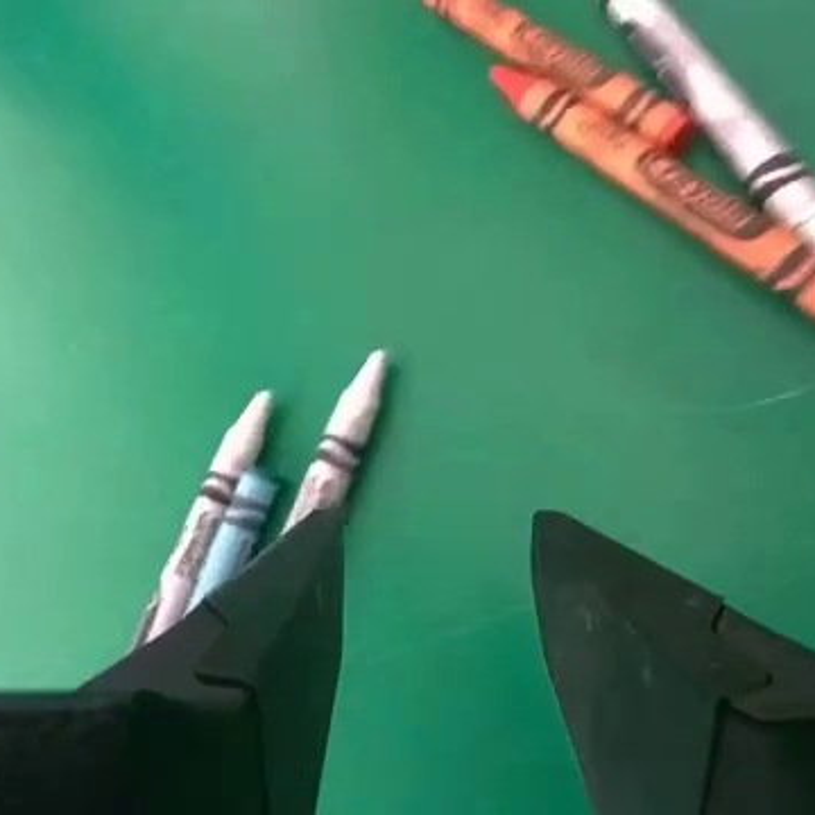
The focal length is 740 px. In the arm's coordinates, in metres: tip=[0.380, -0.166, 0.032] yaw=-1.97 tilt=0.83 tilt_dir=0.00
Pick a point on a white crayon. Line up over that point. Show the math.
White crayon: at (730, 132)
Going straight down, the gripper lands at: (495, 577)
Offset right in the picture: about 0.054 m
Offset up in the picture: about 0.075 m
Picture right, in the arm's axes = (cos(yaw), sin(yaw)) = (cos(-1.97), sin(-1.97)) = (-0.389, -0.921)
Picture up, in the arm's axes = (-sin(yaw), cos(yaw)) = (0.921, -0.389)
Move = offset right * picture right + offset up * picture up = 0.054 * (-0.389, -0.921) + 0.075 * (0.921, -0.389) = (0.048, -0.079) m
Goal = tip + move = (0.380, -0.166) + (0.048, -0.079) = (0.428, -0.245) m
Distance to move = sqrt(0.048^2 + (-0.079)^2) = 0.092 m
Lined up to begin with (within 0.02 m)? 0.092 >= 0.02, so no
